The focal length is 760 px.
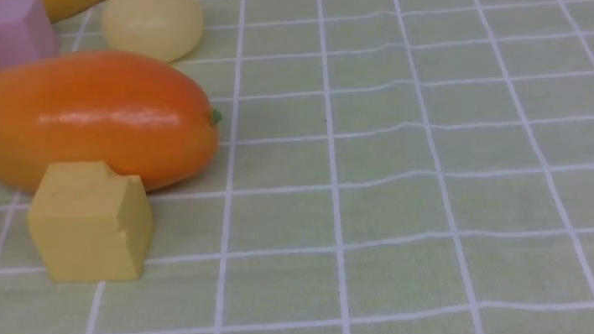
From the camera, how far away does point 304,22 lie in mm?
482

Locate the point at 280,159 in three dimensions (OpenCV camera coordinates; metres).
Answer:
(-0.008, -0.004, 0.376)

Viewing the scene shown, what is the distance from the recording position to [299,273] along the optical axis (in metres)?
0.314

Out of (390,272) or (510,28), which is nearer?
(390,272)

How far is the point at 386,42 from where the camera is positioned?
0.454 m

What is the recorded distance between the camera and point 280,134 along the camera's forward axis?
39.2cm

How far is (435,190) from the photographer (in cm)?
34.5

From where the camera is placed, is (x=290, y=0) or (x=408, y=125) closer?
(x=408, y=125)

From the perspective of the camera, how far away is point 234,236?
1.103ft

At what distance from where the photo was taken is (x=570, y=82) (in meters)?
0.401

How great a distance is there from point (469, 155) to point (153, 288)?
0.159 m

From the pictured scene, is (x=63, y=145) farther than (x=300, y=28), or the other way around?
(x=300, y=28)

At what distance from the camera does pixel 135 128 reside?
1.056 feet

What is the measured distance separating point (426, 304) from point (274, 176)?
107 millimetres

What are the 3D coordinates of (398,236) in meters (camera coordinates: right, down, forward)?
(0.044, 0.030, 0.325)

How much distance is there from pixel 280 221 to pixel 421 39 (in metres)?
0.171

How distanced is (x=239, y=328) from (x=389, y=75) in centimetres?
18.8

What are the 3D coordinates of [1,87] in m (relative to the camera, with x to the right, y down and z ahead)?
(-0.126, -0.033, 0.337)

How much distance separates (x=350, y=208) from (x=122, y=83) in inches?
4.40

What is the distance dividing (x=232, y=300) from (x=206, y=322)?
14mm

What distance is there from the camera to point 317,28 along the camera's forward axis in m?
0.475
